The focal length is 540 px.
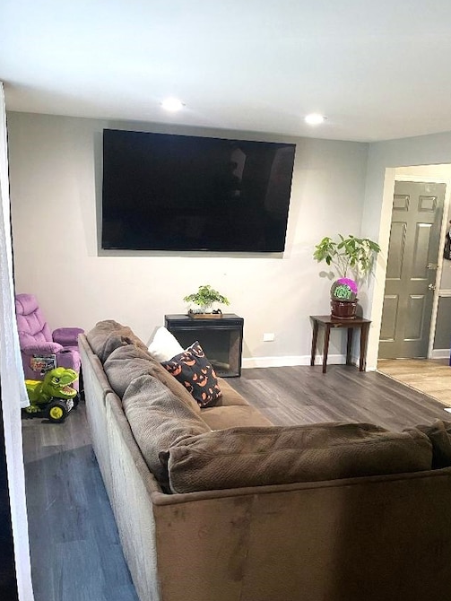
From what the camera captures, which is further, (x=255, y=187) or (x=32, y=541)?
(x=255, y=187)

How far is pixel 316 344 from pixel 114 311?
2231mm

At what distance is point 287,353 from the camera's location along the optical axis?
6.00 metres

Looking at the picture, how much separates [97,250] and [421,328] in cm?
394

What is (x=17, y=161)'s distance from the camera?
4824 millimetres

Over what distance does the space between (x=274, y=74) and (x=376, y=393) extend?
3.20 m

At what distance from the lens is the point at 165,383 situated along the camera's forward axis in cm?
267

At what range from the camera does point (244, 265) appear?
5684 millimetres

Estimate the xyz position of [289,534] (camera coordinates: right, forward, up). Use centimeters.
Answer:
(20, 172, -75)

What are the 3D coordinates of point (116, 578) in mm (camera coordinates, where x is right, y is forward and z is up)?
(-482, 2336, -1223)

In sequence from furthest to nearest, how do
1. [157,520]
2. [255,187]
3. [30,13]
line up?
[255,187] > [30,13] > [157,520]

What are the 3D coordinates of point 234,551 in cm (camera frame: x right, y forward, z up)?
(3, 167, -79)

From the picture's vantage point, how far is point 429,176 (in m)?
6.19

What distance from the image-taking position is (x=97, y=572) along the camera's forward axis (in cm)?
237

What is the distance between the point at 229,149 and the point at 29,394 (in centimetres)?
295

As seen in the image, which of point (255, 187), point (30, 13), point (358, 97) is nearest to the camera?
point (30, 13)

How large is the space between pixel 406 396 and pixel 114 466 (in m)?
3.54

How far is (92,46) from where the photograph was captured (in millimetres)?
2704

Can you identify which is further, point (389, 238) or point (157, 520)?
point (389, 238)

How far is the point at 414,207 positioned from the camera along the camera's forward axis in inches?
245

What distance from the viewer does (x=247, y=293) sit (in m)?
5.75

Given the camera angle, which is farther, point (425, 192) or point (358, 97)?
point (425, 192)

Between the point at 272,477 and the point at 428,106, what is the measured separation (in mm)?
3042
